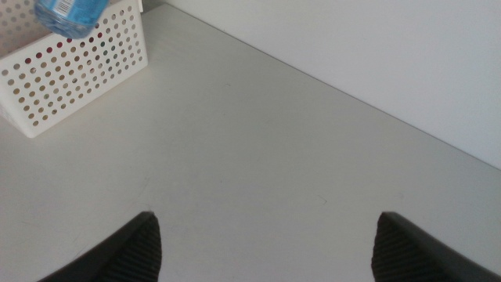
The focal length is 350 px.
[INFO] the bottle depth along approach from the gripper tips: 31 cm
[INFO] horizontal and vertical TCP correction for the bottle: Left 21 cm, up 7 cm
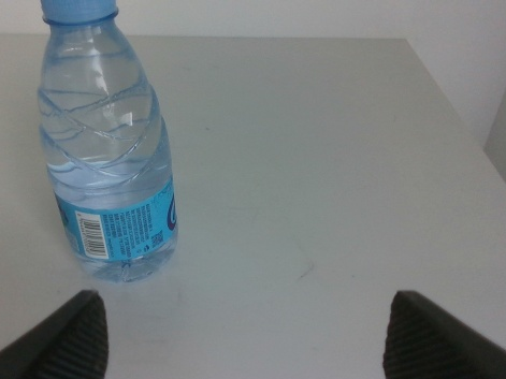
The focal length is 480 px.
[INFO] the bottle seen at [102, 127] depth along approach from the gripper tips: 12 cm
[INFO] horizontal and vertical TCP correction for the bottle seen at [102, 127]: Left 6 cm, up 2 cm
